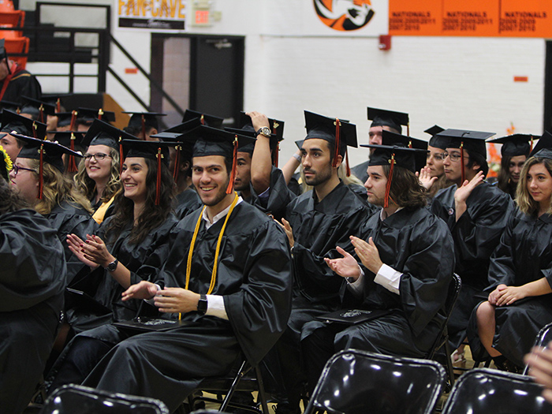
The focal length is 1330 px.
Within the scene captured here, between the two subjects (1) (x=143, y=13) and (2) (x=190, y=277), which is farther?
(1) (x=143, y=13)

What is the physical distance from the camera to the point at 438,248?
285 inches

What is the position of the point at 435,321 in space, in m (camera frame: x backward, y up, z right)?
(-7.29, -0.63, 0.88)

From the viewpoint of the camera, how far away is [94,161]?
33.0ft

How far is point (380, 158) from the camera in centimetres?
809

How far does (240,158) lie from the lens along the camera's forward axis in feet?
31.0

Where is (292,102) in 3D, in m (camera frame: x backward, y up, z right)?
(-20.61, 1.62, 0.26)

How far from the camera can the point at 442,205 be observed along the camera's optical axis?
33.6ft

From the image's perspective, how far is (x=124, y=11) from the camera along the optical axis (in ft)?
69.0

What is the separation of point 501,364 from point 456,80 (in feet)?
36.9

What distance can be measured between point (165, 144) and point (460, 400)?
13.4 ft

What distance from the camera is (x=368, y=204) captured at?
9.22 meters

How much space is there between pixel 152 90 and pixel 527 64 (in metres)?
6.67

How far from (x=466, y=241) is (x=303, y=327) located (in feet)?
7.13

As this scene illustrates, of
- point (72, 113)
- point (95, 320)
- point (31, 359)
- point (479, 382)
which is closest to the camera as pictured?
point (479, 382)

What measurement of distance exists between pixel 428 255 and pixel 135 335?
66.9 inches

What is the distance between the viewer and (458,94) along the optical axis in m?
19.2

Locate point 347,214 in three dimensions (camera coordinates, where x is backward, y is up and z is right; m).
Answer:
(-8.58, -0.05, 0.46)

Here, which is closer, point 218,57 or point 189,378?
point 189,378

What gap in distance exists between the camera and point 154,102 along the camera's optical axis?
73.4 feet

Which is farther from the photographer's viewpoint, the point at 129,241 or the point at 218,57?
the point at 218,57

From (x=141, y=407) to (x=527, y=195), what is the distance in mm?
4488

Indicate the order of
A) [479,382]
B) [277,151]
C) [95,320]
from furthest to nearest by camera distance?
[277,151]
[95,320]
[479,382]
